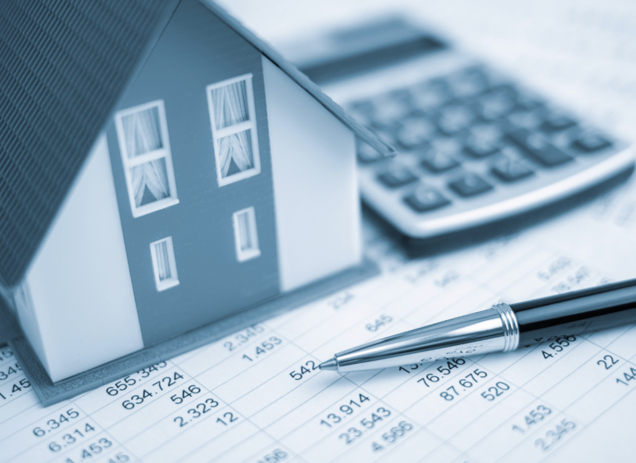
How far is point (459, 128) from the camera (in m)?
0.36
